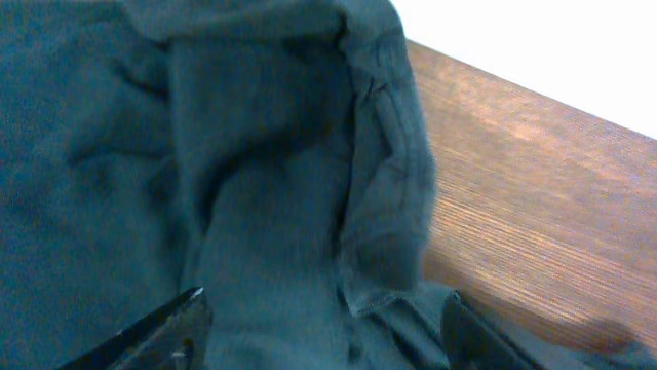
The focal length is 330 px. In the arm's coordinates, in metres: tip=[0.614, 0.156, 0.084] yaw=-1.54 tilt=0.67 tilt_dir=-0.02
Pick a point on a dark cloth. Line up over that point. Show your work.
Dark cloth: at (218, 162)
Going straight down, the gripper lands at: (320, 290)
Gap right in the image ≈ -0.053 m
Gap up in the image ≈ 0.063 m
Image right, in the arm's axes = (cos(yaw), sin(yaw)) = (cos(-1.54), sin(-1.54)) = (0.031, -1.000)
Image up, in the arm's axes = (-sin(yaw), cos(yaw)) = (1.000, 0.031)
Move = gap right * image right + gap up * image up = -0.053 * (0.031, -1.000) + 0.063 * (1.000, 0.031) = (0.061, 0.055) m
Goal = tip + move = (0.614, 0.156) + (0.061, 0.055) = (0.675, 0.211) m
Length of the move = sqrt(0.061^2 + 0.055^2) = 0.082 m
Lined up to begin with (within 0.02 m)? 0.082 >= 0.02, so no
